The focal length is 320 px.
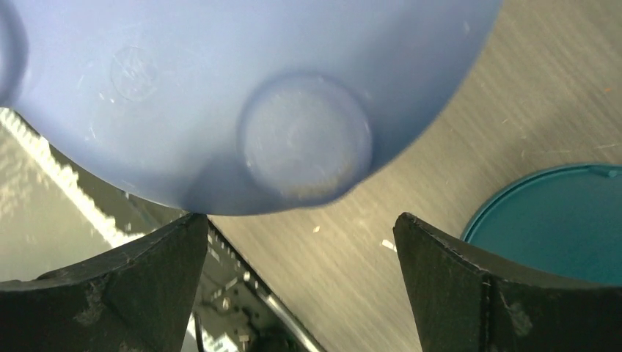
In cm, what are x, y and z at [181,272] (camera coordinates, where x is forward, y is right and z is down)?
(11.6, -4.6, 3.4)

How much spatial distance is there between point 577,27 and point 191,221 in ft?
1.251

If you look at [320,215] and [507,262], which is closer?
[507,262]

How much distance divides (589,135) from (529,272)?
0.327 m

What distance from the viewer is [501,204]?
0.331 m

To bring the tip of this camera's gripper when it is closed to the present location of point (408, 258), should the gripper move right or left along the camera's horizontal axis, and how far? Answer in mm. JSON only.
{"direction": "right", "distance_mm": 45}

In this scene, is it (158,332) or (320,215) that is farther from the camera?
(320,215)

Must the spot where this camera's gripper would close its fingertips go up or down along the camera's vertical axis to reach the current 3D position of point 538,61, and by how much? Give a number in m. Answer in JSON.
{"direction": "up", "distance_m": 0.133}

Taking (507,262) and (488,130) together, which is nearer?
(507,262)

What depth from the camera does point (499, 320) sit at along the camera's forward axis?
70mm

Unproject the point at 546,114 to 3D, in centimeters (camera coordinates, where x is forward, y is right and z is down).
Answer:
(31.4, 23.9, -6.6)

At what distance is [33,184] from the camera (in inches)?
16.67

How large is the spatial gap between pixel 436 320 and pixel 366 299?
29.4 cm

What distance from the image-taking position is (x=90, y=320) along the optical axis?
0.220ft

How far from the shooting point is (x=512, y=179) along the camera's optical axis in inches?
12.98

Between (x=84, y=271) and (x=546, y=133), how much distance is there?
1.270 ft

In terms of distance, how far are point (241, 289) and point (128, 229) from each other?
0.168 m

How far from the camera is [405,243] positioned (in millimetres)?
134

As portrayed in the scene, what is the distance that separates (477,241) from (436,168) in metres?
0.090

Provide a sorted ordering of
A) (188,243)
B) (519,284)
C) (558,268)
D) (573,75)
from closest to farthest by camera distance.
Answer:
1. (519,284)
2. (188,243)
3. (573,75)
4. (558,268)

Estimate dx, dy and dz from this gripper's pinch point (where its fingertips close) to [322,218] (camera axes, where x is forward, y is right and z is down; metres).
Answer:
(0.222, 0.021, 0.027)

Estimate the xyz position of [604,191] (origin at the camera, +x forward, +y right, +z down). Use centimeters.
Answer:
(31.3, 29.6, 1.1)

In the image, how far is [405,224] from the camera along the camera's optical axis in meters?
0.135

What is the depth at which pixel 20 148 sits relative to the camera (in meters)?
0.417

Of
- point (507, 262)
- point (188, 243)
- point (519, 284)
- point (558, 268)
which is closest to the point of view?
point (519, 284)

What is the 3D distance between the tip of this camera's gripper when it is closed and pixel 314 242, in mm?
235

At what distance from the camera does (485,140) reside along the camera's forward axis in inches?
12.88
